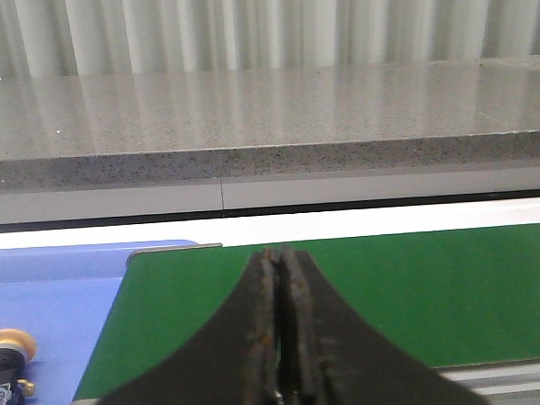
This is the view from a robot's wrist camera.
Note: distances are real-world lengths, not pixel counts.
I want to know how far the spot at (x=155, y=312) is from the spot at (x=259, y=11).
844 mm.
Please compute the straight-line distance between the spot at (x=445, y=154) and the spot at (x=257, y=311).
534 mm.
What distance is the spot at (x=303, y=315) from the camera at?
86 mm.
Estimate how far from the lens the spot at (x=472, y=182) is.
589 mm.
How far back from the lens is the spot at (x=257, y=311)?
87 mm.
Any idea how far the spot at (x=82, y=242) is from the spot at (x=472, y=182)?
493 mm.
